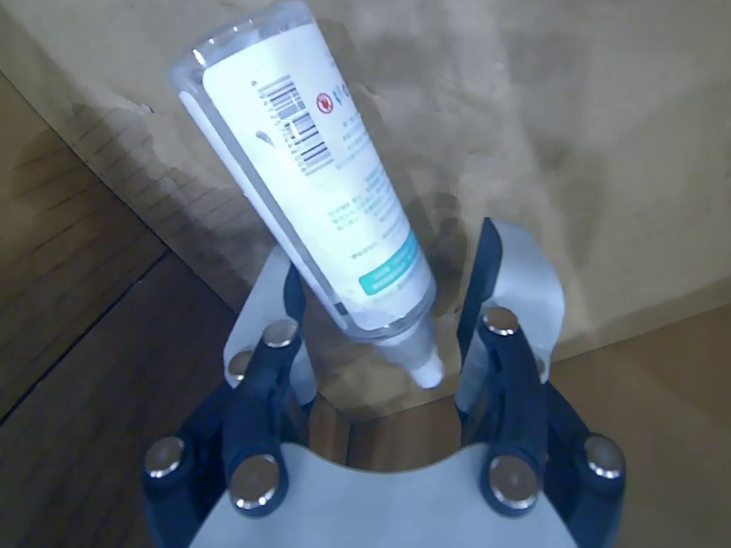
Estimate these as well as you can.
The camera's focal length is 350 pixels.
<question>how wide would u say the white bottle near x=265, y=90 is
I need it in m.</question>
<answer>About 0.034 metres.</answer>
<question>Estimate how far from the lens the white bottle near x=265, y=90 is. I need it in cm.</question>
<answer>The white bottle near x=265, y=90 sits about 7.4 centimetres away.</answer>
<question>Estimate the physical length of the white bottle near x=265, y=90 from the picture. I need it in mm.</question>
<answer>109 millimetres or so.</answer>
